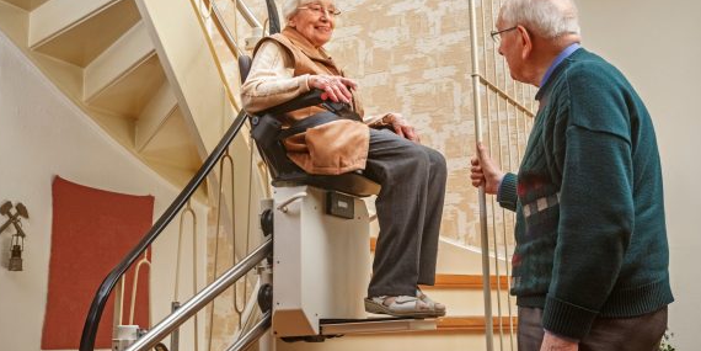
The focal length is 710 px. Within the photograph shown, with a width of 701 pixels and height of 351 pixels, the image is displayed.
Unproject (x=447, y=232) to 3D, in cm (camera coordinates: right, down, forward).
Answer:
(48, 28, 354)

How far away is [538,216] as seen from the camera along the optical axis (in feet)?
4.40

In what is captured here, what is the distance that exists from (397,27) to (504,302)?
172 cm

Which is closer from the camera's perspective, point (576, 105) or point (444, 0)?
point (576, 105)

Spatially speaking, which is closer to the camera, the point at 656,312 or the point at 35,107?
the point at 656,312

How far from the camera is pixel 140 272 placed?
3.76 m

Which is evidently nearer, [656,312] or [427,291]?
[656,312]

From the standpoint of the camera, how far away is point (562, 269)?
1.16 meters

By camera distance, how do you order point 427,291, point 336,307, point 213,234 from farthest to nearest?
point 213,234, point 427,291, point 336,307

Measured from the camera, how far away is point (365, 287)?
2220 millimetres

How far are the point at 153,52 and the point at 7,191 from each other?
0.91 metres

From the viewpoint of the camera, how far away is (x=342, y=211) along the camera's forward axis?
212cm

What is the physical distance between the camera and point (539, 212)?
4.40 feet

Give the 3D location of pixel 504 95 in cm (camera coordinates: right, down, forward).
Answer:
(55, -28, 250)

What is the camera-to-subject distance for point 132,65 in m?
3.18

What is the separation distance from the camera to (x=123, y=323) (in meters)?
3.70

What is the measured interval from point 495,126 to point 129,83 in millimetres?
1770

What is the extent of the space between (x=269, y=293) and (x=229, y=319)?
6.95 ft

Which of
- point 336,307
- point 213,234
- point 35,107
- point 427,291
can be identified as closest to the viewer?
point 336,307

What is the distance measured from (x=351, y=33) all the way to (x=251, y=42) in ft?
3.78

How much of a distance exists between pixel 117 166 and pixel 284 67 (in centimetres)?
189

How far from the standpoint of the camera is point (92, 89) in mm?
3481

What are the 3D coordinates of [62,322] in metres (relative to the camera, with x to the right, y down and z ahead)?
(-1.37, 0.69, 3.35)
